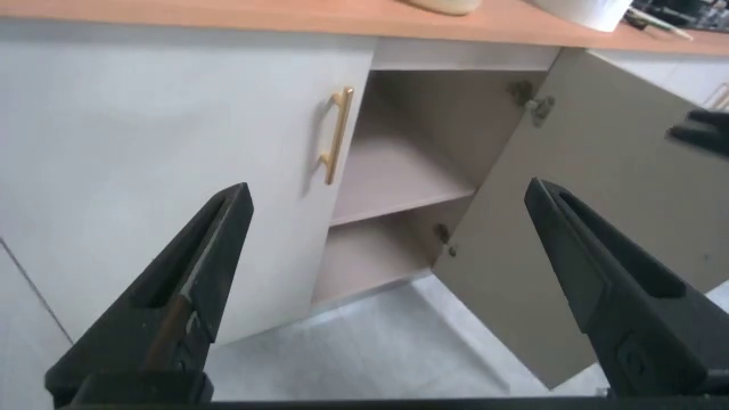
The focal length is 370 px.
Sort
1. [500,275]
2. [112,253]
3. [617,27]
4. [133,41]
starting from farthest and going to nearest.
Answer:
[500,275] → [617,27] → [112,253] → [133,41]

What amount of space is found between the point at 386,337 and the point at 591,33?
82.2 centimetres

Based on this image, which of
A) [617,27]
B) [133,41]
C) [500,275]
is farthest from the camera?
[500,275]

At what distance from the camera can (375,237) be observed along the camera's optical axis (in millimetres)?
1062

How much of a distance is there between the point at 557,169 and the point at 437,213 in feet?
1.110

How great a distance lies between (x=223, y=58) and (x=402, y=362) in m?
0.863

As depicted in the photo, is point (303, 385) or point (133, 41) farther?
point (303, 385)

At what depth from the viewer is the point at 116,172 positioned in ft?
1.247

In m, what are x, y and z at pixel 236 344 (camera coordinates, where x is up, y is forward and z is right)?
(-0.322, 0.885, -0.305)

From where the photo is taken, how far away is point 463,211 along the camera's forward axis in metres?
0.903

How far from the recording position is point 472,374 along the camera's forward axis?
1.003 meters

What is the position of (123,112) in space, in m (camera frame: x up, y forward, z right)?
(0.090, 0.341, -0.222)

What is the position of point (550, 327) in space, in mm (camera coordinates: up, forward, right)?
(-254, 795, 402)

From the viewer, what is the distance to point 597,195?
25.70 inches

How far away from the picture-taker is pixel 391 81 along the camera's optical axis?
3.225 ft

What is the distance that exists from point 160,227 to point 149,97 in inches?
7.07

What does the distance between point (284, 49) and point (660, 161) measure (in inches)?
22.82

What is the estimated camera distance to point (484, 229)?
86.5 cm

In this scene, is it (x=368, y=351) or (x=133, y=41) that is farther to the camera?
(x=368, y=351)

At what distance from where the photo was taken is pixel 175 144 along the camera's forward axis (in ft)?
1.281

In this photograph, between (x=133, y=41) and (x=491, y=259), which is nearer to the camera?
(x=133, y=41)

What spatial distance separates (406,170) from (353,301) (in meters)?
0.445

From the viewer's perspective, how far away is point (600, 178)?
2.102ft
